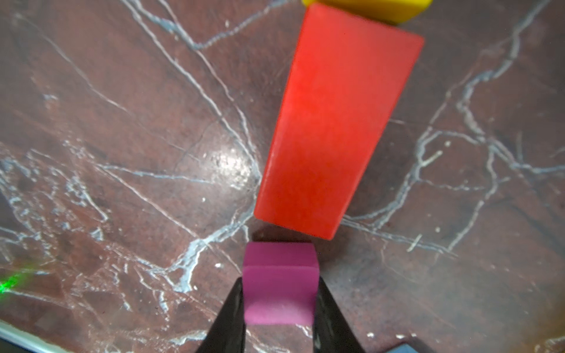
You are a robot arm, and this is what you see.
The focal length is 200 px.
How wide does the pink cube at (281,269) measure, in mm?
30 millimeters
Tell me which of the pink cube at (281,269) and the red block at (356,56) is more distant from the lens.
the pink cube
